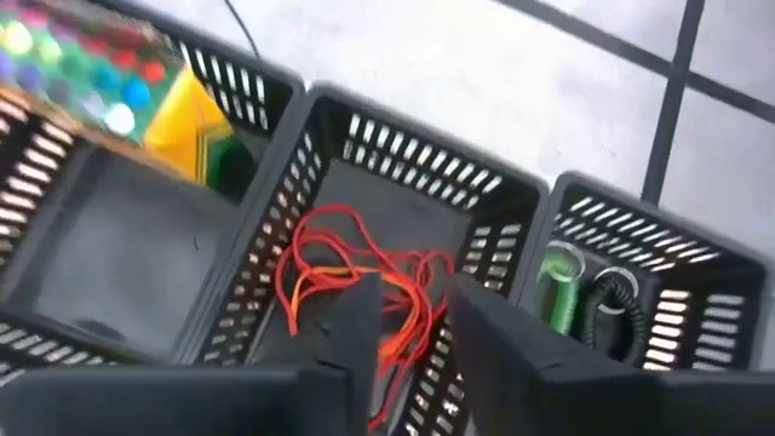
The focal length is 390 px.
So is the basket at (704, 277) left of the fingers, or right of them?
right
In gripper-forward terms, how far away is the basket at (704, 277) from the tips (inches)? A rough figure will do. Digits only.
3
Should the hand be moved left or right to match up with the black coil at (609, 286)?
right
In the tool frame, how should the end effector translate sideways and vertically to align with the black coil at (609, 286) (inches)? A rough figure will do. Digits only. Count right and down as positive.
(4, 2)
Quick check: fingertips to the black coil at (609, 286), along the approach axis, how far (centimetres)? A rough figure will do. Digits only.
9
